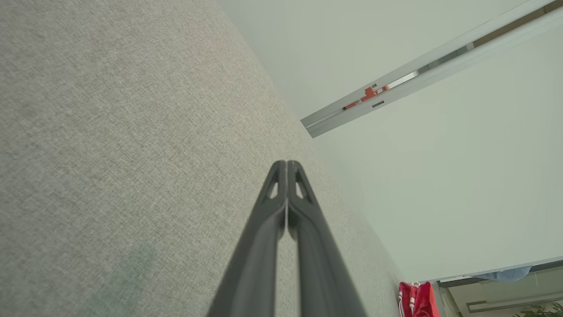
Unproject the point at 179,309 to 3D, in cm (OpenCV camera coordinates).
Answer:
(-6.5, 9.6, 14.9)

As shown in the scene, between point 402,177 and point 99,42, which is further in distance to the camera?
point 402,177

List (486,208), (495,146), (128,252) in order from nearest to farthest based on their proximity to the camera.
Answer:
(128,252) → (495,146) → (486,208)

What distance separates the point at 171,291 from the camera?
5.83 inches

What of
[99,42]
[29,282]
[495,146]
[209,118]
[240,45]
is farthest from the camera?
[495,146]

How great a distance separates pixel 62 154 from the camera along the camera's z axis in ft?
0.412

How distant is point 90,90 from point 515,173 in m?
1.056

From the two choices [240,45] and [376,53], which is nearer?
[240,45]

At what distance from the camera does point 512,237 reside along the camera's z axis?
2.909 ft

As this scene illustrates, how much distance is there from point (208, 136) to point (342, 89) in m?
0.572

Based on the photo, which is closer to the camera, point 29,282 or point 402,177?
point 29,282

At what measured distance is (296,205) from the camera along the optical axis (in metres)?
0.075

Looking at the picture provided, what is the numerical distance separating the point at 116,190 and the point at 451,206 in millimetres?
1029

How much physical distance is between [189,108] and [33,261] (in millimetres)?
145

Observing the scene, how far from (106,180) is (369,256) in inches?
17.46

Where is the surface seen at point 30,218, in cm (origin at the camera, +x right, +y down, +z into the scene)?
(-12.1, 2.9, 10.8)

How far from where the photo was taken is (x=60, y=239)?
11.5 centimetres

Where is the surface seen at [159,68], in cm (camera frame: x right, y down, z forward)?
(-10.5, -7.8, 20.1)

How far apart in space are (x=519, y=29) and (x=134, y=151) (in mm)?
814

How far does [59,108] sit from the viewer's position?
0.131 m

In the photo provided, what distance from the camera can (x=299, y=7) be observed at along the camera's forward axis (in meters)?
0.598

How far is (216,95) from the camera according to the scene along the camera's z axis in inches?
9.82

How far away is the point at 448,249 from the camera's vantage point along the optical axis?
3.258 ft
